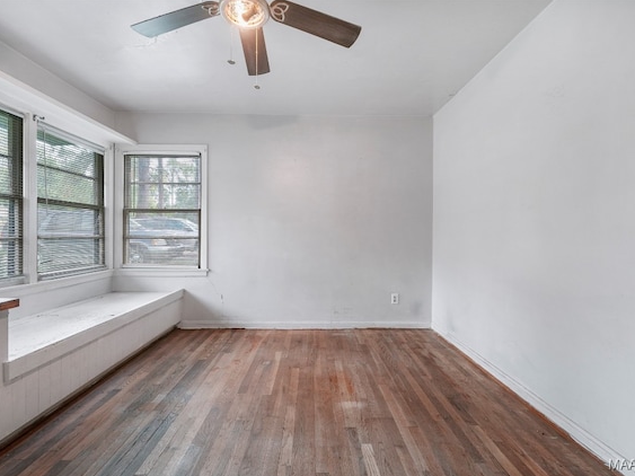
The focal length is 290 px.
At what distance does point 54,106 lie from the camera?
7.99 ft

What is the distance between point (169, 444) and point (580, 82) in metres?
3.08

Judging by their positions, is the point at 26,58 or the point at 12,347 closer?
the point at 12,347

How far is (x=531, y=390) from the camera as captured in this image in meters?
1.97

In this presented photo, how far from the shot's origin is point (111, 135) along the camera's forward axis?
3.21m

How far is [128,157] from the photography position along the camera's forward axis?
11.6 ft

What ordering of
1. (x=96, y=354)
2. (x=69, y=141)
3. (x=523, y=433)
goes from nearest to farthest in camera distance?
(x=523, y=433)
(x=96, y=354)
(x=69, y=141)

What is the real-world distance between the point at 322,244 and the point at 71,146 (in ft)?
9.39

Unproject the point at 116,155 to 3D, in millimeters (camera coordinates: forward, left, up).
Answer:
(3491, 2426, 1003)

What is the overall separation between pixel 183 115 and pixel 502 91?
3.39m

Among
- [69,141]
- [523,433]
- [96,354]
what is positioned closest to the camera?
[523,433]

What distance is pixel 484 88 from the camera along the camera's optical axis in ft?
8.25

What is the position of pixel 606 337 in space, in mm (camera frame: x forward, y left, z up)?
(1470, -1498, -518)

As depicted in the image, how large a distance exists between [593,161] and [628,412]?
126cm

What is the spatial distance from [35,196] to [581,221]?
409 cm

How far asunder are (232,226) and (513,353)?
3.07 metres

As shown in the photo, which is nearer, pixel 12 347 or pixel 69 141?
pixel 12 347

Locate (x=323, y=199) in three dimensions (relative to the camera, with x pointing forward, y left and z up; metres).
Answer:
(3.54, -0.07, 0.48)

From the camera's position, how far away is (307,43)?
2154mm

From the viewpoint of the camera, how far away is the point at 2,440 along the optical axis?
1587 millimetres

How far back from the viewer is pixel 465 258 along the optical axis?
9.31ft

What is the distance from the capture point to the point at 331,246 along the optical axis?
3557mm
